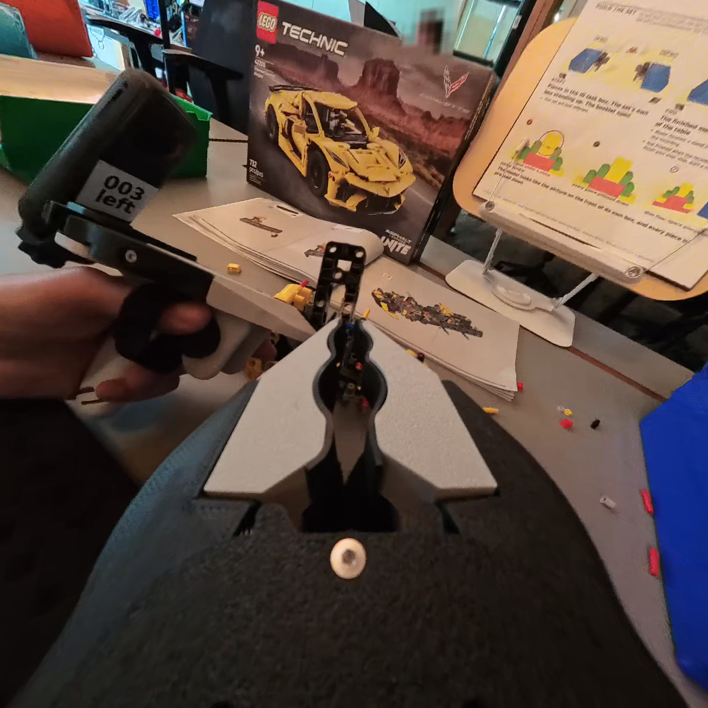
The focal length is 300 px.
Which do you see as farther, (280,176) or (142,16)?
(142,16)

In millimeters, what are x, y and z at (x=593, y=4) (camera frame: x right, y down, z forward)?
(285, -416, 354)

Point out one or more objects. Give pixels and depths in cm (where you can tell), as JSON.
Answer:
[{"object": "instruction stand", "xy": [593, 134], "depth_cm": 36.8}, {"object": "open booklet", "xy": [440, 329], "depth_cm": 40.5}, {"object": "small blue pin", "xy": [350, 327]}]

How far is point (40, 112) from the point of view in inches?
13.81

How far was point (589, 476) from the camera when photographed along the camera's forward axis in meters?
0.29

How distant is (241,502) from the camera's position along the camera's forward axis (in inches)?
2.46

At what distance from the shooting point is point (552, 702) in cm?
3.6

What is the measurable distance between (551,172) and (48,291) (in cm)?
51.9

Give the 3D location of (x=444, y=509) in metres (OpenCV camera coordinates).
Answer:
(0.019, 0.032, 0.061)

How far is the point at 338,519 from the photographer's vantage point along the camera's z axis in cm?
18.9

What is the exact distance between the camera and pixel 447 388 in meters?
0.09

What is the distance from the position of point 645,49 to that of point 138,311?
0.58 meters

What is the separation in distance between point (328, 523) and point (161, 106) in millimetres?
264

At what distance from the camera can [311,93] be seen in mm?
467

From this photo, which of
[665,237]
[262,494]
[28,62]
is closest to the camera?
[262,494]

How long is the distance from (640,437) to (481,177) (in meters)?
0.39

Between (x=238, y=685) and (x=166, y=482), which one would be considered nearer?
(x=238, y=685)

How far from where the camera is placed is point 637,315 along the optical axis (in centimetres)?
218.8
